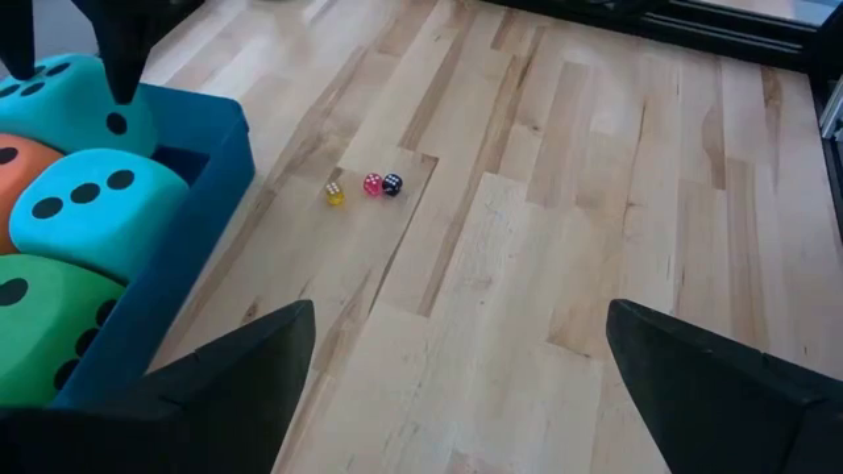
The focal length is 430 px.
What sign is the blue tray located at 200,120's horizontal offset from centre if leftward counts as positive, negative or positive?
Answer: positive
Counting everything to the gripper's right as seen by the camera, is the orange die located at 28,157 one of the things counted?
Answer: no
